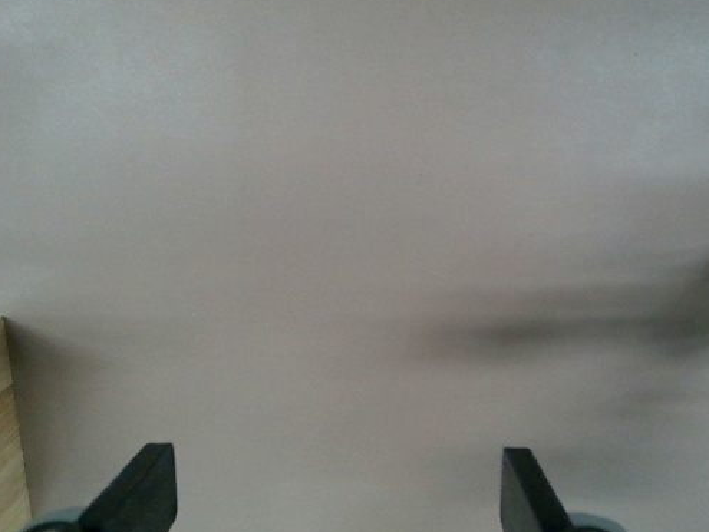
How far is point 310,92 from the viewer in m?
0.53

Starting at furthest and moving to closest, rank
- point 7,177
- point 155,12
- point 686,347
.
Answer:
point 686,347 → point 7,177 → point 155,12

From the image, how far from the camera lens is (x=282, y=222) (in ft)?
1.84

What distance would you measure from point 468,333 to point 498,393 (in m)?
0.08

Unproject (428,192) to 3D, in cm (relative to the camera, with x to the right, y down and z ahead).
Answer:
(7.4, -7.3, 55.3)

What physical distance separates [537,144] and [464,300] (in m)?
0.17

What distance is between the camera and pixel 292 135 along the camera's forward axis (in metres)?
0.54

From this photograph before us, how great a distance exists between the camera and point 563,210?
55.5 centimetres

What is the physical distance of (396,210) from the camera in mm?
557

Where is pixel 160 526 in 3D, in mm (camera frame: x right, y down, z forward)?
(-54, 72, 157)

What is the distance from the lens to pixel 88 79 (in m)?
0.53

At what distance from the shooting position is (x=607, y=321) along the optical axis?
1.910 feet

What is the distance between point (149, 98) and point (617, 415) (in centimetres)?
59.3

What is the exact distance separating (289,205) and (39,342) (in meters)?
0.30

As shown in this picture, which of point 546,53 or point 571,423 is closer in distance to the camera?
point 546,53

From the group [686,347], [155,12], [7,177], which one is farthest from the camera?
[686,347]

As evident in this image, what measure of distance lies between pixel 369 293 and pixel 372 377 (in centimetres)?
9.5

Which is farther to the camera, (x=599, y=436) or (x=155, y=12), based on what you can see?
(x=599, y=436)

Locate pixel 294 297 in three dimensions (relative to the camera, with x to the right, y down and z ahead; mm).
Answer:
(-61, 32, 579)

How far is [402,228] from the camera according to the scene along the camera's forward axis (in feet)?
1.84

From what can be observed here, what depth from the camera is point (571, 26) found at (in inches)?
20.23

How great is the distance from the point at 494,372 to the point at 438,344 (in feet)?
0.23

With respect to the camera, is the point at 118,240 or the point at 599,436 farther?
the point at 599,436
